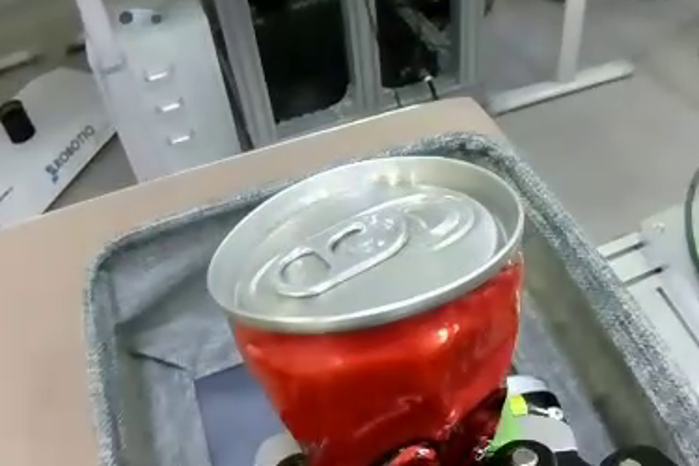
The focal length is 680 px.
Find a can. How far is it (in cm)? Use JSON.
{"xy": [366, 289], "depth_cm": 9.6}
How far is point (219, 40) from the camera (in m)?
1.47
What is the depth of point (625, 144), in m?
1.60
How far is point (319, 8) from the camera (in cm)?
148.9
